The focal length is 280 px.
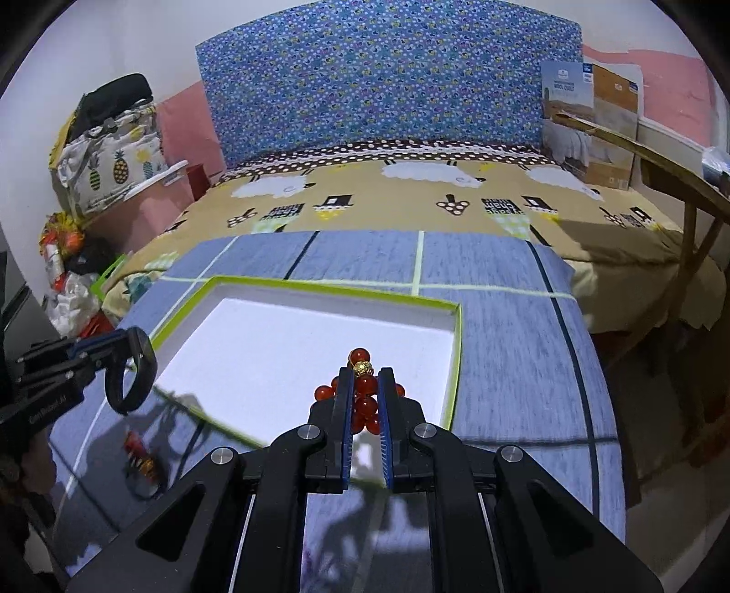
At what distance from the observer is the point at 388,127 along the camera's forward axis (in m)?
1.129

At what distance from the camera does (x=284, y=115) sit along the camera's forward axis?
3.645 ft

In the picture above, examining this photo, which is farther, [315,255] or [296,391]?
[315,255]

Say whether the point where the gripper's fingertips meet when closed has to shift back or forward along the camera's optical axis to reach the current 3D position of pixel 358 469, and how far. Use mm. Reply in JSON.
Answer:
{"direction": "forward", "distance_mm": 34}

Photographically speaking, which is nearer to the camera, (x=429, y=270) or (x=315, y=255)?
(x=429, y=270)

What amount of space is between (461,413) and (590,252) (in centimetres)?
47.9

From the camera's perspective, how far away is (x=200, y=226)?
69.8 cm

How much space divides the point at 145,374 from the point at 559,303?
1.211ft

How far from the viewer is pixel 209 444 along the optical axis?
0.181 meters

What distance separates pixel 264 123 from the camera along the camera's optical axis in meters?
1.140

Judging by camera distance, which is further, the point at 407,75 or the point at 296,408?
the point at 407,75

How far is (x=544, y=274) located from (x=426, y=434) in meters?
0.303

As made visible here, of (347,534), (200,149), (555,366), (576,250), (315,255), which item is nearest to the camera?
(347,534)

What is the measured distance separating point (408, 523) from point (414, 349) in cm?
14.2

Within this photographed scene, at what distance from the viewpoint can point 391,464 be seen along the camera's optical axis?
0.207ft

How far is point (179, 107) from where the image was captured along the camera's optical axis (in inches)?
40.01

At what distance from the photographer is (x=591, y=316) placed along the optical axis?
454 mm

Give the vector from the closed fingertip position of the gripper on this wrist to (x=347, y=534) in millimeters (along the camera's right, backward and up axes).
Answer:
(-11, -1, -104)

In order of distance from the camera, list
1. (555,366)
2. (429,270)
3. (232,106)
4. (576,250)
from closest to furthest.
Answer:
1. (555,366)
2. (429,270)
3. (576,250)
4. (232,106)

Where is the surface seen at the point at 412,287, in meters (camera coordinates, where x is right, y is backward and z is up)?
(0.053, -0.298, 0.020)

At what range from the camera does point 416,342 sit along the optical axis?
0.239 metres

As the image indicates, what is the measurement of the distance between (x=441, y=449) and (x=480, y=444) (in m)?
0.129

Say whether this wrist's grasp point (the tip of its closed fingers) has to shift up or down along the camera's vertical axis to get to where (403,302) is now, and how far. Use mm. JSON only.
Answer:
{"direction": "up", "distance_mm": 40}

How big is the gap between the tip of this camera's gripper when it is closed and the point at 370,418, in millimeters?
20

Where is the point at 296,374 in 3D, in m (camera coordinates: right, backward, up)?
(-0.056, -0.228, -0.058)

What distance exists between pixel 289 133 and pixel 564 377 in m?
1.454

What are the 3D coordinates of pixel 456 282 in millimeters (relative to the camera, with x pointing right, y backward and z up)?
(101, -293, 26)
